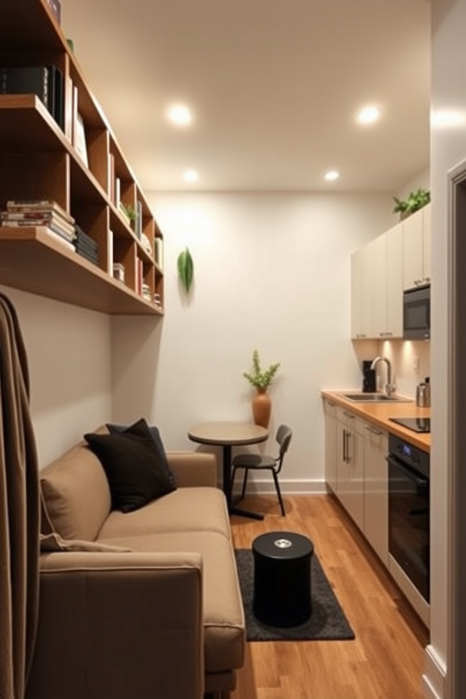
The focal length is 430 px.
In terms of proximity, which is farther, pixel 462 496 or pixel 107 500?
pixel 107 500

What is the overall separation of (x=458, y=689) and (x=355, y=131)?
123 inches

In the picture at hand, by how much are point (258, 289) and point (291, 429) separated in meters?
1.40

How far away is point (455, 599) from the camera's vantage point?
1.62 metres

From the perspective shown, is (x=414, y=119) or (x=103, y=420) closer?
(x=414, y=119)

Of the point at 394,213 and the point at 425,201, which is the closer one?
the point at 425,201

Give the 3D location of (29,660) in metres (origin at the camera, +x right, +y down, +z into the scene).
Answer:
(-0.62, 0.95, 1.31)

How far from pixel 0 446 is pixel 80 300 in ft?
5.66

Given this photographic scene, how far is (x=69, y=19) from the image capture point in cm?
196

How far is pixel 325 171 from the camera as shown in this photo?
12.1 feet

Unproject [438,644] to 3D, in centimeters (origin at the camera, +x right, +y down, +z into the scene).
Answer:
(84, 121, 176)

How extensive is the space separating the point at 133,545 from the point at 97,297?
1418mm

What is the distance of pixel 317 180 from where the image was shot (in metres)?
3.91

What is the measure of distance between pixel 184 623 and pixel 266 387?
2851mm

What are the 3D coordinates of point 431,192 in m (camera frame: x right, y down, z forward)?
(0.86, -0.67, 1.84)

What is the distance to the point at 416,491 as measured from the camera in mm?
2098

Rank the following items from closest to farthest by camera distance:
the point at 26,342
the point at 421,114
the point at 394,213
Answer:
the point at 26,342
the point at 421,114
the point at 394,213

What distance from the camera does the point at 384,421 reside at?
2.58m

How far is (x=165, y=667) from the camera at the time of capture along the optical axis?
136 centimetres

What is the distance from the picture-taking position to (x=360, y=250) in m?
4.02

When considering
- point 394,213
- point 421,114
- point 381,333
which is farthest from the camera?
point 394,213

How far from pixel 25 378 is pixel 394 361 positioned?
135 inches

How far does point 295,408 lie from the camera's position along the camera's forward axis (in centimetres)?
423
